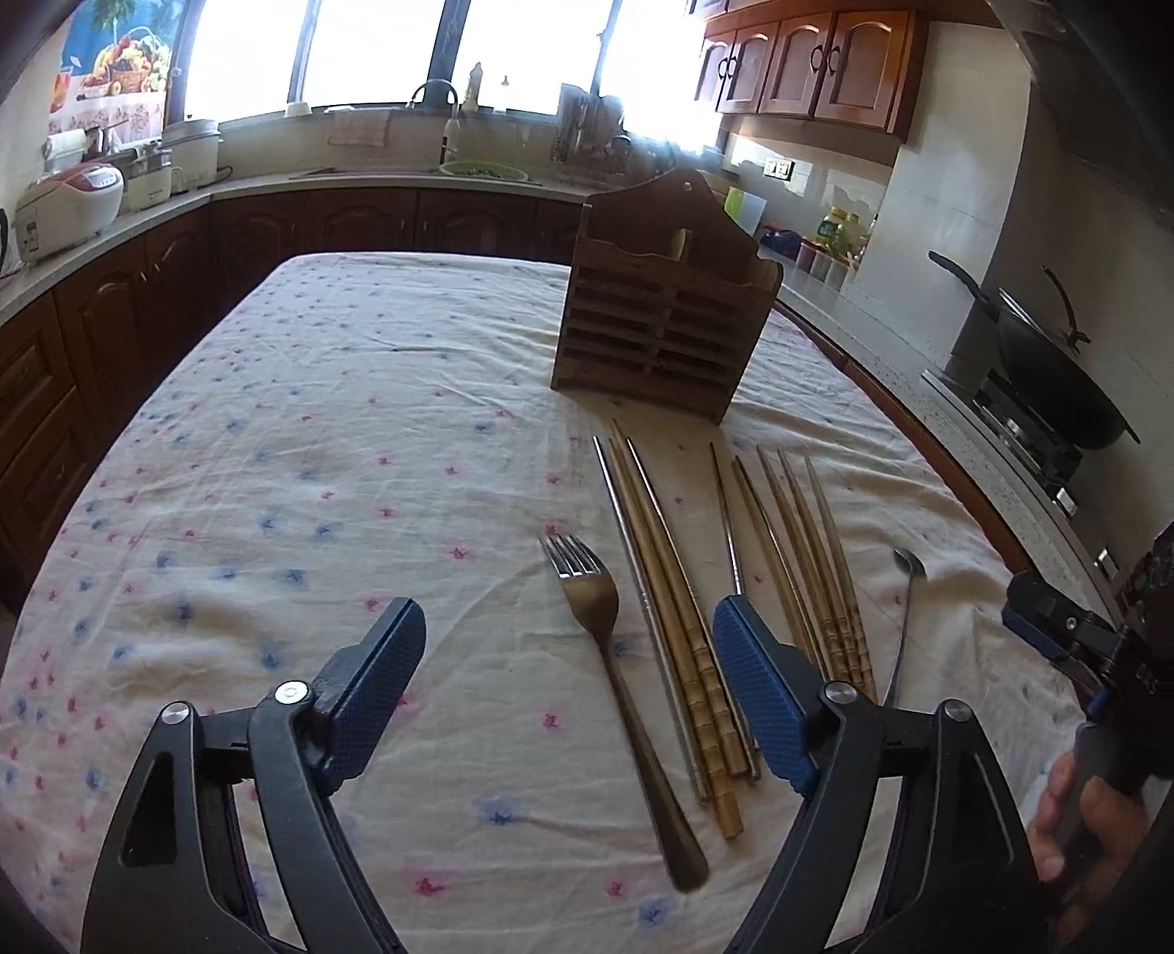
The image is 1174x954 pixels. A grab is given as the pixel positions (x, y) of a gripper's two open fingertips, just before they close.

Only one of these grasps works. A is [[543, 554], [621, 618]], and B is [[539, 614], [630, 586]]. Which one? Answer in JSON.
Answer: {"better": "B", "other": "slips"}

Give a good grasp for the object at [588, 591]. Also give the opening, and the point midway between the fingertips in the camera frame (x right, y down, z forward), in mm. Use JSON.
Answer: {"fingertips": [[536, 593], [628, 587]], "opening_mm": 44, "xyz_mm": [9, 49, 200]}

